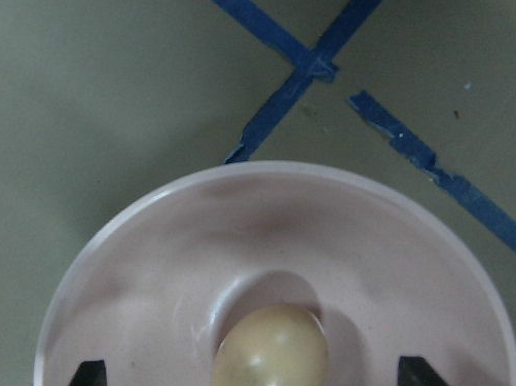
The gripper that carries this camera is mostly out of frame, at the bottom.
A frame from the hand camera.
For the fingertips to be even with the egg, the arm must advance 2 centimetres.
